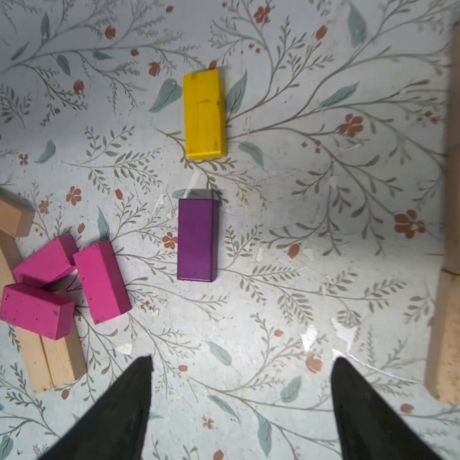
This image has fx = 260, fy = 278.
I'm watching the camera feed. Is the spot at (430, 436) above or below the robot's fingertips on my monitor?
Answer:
below
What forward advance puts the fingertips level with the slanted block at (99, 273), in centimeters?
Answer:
11.5 cm
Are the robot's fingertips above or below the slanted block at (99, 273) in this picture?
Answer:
below
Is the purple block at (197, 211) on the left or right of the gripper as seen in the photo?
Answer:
left
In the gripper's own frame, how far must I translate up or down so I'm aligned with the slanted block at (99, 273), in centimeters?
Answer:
down by 4.4 cm
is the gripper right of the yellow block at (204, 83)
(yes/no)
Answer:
yes
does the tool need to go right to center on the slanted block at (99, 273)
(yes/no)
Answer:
no
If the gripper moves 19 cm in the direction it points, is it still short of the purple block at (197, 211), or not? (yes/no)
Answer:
no
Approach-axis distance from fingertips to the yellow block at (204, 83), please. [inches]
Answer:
6.2 in
